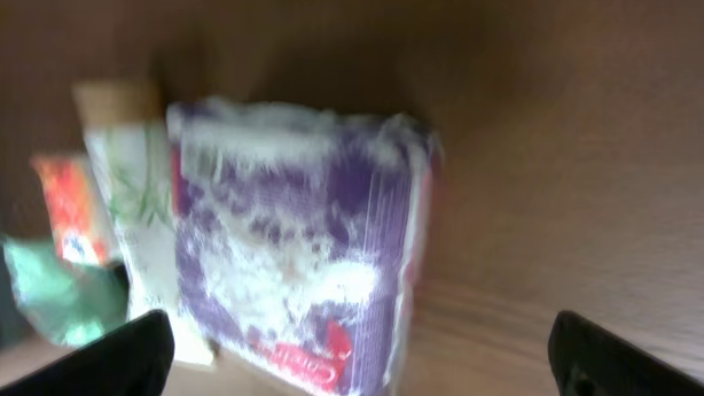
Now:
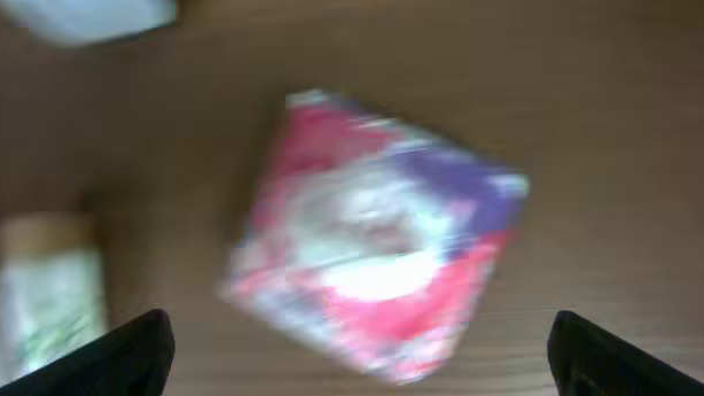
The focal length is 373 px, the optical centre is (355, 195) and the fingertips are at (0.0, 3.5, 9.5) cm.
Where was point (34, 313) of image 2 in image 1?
[111, 181]
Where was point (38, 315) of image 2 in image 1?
[113, 182]
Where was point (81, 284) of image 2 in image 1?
[147, 157]
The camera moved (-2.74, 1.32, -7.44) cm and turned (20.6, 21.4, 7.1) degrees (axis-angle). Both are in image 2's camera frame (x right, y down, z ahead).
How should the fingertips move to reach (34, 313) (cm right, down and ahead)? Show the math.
Same point in image 1: (111, 181)
Lens distortion: small
Corrected for the turn = (111, 181) rotated by (-20.6, -21.4, -7.1) degrees = (-202, 410)
Shift in x = -202 − 34 = -236 px
Pixels from centre = -202 − 355 = -557 px
Depth = (focal length × move right − pixels from centre × move ahead) / shift = (373 × (-2.74) − (-557) × (-7.44)) / (-236) = (-1022.02 − 4144.08) / (-236) = -5166.1 / (-236) = 21.9 cm
Right of the camera ≈ -19.1 cm
Down from the camera ≈ 7.0 cm
From the fingertips = (right, down, depth) − fingertips = (-19.1, 7.0, 21.9) − (0.0, 3.5, 9.5) = (-19.1, 3.5, 12.4) cm
If I closed now, would that point be between the fingertips? no
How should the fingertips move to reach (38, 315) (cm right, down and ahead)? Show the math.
Same point in image 1: (113, 182)
Lens distortion: small
Corrected for the turn = (113, 182) rotated by (-20.6, -21.4, -7.1) degrees = (-198, 411)
Shift in x = -198 − 38 = -236 px
Pixels from centre = -198 − 355 = -553 px
Depth = (focal length × move right − pixels from centre × move ahead) / shift = (373 × (-2.74) − (-553) × (-7.44)) / (-236) = (-1022.02 − 4114.32) / (-236) = -5136.34 / (-236) = 21.8 cm
Right of the camera ≈ -18.8 cm
Down from the camera ≈ 7.0 cm
From the fingertips = (right, down, depth) − fingertips = (-18.8, 7.0, 21.8) − (0.0, 3.5, 9.5) = (-18.8, 3.5, 12.3) cm
If I closed now, would that point be between the fingertips? no
